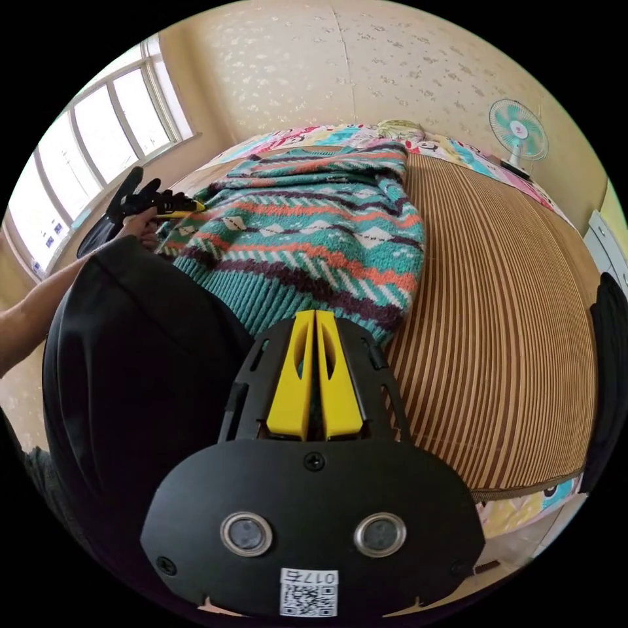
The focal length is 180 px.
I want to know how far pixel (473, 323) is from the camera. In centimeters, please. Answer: 16
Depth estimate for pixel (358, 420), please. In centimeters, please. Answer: 6
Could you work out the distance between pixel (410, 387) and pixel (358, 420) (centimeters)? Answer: 11
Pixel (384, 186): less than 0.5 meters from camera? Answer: yep
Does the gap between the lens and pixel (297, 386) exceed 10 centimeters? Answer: nope
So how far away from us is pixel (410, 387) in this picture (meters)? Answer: 0.14
